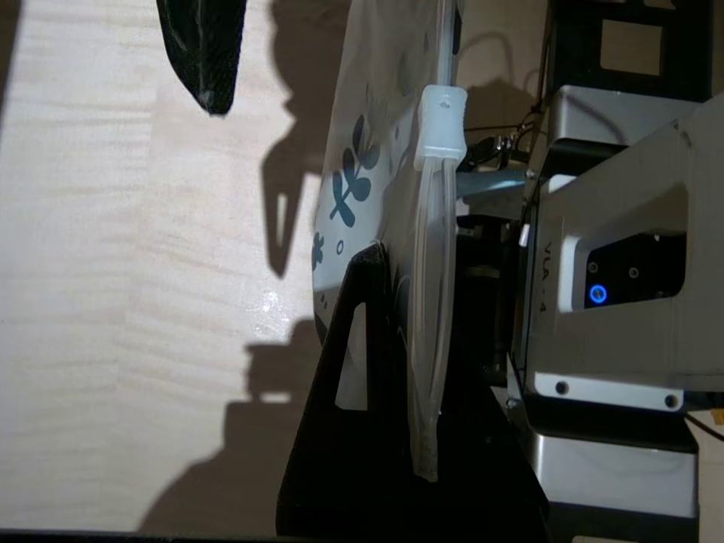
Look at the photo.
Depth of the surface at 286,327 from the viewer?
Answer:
About 0.27 m
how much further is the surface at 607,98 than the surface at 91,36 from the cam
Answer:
About 0.19 m
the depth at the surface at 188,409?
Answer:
About 0.25 m
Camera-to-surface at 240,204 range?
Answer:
About 0.27 m
